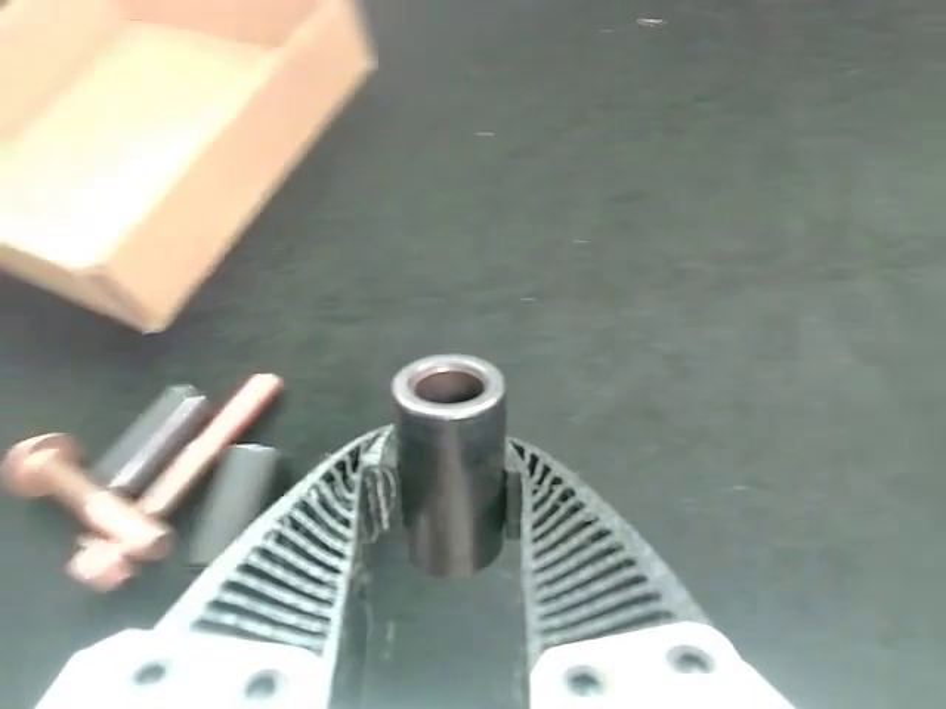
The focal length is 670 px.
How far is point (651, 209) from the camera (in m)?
0.248
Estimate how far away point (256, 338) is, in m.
0.252
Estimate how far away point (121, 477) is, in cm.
20.6
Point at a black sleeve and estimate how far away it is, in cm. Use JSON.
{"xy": [447, 445], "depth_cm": 10.6}
